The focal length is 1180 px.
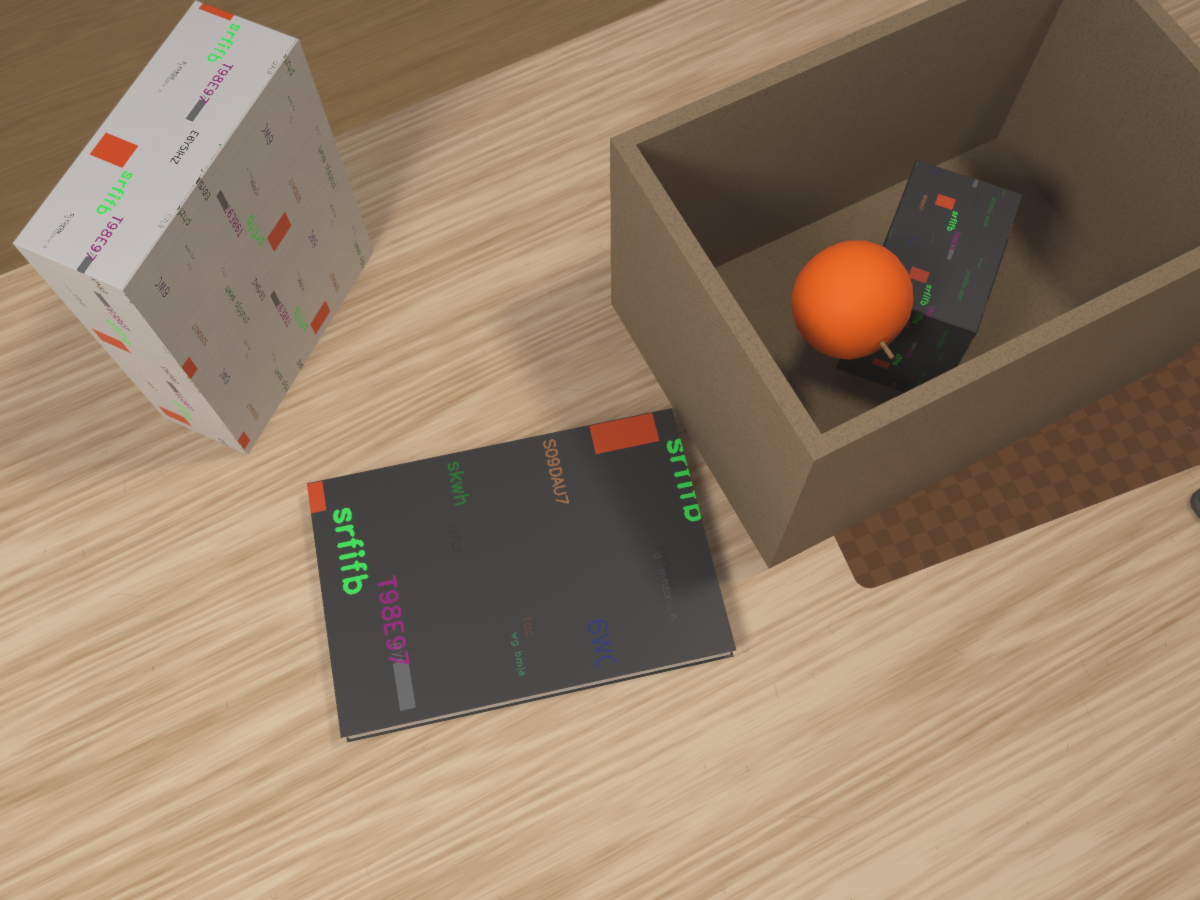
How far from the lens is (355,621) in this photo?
2.184 feet

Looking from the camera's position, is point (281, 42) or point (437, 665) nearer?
point (281, 42)

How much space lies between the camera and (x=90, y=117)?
1.966 metres

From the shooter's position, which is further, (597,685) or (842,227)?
(842,227)

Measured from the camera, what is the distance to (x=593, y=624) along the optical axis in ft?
2.176

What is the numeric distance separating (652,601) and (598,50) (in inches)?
16.04

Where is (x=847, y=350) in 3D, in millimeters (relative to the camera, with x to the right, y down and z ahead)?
(128, -51, 612)

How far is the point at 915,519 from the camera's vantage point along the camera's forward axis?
2.304ft

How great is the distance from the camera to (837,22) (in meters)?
0.846

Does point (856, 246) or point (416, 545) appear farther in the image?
point (416, 545)

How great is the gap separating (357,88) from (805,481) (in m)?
1.633

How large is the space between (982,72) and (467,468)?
1.280 feet

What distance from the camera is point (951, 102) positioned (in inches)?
28.60

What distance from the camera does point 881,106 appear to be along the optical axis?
68.9 centimetres

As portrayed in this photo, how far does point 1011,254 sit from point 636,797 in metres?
0.419

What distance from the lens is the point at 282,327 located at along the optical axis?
0.699m

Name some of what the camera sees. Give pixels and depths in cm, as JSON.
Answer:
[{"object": "box", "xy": [207, 226], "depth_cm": 58.2}]

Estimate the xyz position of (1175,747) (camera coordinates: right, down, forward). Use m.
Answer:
(0.317, 0.164, 0.651)
